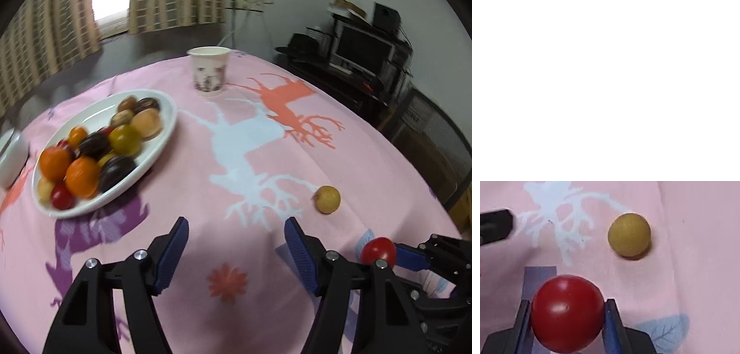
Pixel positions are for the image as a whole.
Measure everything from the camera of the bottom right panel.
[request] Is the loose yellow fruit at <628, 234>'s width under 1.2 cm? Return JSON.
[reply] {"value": false}
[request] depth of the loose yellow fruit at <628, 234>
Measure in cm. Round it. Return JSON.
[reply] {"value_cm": 17}
